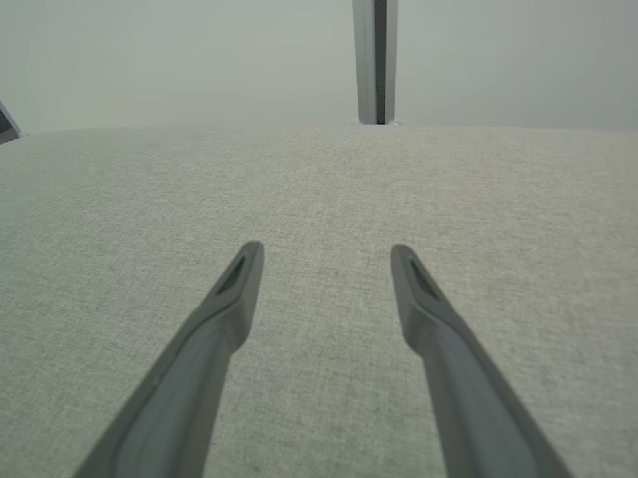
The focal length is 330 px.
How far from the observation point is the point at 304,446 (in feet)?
0.401

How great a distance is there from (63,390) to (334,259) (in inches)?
5.70

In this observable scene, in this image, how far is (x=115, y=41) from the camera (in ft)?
2.201

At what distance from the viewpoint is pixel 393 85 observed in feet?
1.946

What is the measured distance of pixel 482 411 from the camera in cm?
6.1

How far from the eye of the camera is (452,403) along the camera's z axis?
65mm

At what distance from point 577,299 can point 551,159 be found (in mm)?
152

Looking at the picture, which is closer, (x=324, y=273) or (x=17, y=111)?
(x=324, y=273)

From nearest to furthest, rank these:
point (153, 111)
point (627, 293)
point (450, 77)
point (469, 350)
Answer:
point (469, 350) < point (627, 293) < point (450, 77) < point (153, 111)

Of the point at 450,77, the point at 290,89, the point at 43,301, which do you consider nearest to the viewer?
the point at 43,301

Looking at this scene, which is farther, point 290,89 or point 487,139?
point 290,89

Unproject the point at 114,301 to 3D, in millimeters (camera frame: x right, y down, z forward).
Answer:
(-116, 35, 187)

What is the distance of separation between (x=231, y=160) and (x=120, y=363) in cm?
20.2

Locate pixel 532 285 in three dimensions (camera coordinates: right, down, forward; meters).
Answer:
(0.107, 0.023, 0.160)

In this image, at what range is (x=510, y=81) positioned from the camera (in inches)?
20.91

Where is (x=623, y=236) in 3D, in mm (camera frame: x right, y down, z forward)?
(175, -2, 178)

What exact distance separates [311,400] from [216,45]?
0.684 metres

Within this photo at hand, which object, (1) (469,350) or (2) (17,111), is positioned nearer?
(1) (469,350)

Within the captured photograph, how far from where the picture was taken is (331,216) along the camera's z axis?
22.0 centimetres

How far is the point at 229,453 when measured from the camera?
0.406ft

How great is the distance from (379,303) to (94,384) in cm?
13.8

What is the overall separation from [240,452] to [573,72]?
672mm

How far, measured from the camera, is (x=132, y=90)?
742mm
